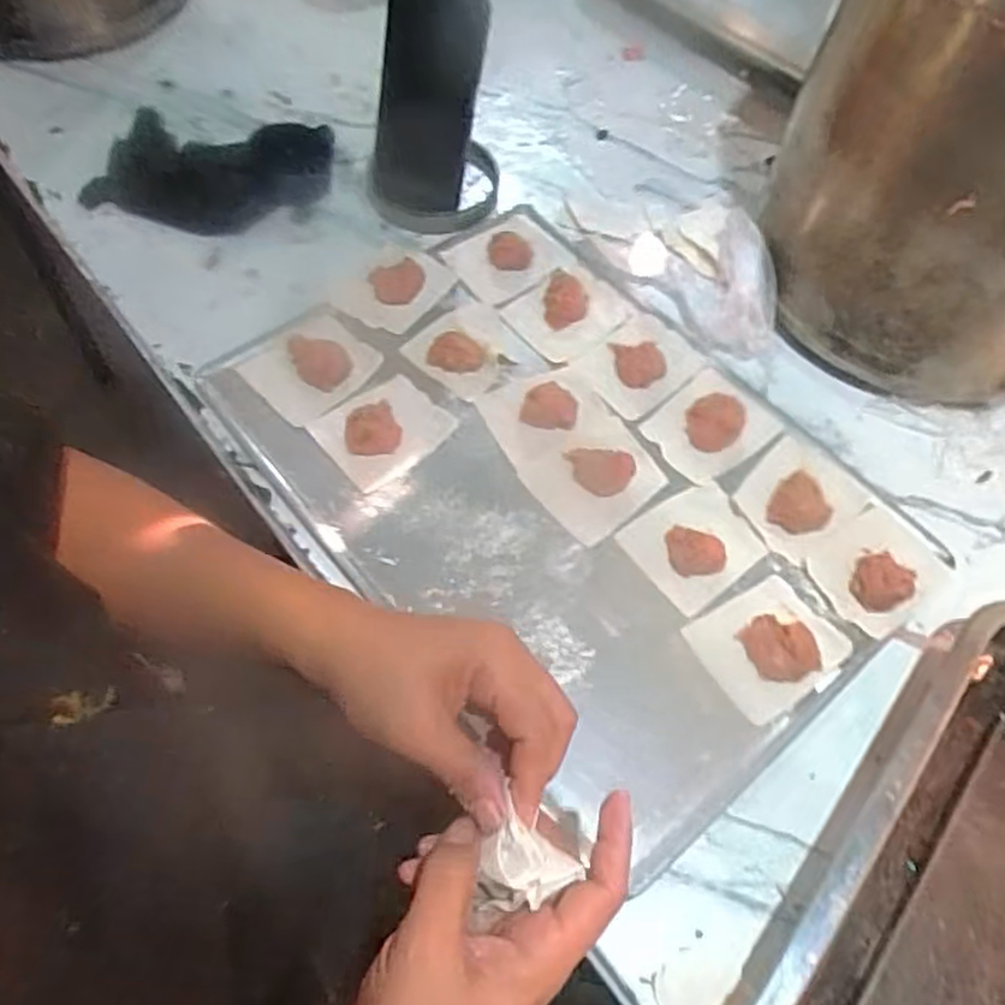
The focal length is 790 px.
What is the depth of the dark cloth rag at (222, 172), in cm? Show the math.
Opposite edges: (106, 165), (329, 186)
True size: about 19.8 cm
Size in the image = sqrt((329 - 106)^2 + (186 - 165)^2) = 224 px
Distance = focal length * true size / size in the image = 790 * 19.8 / 224 = 69.8 cm
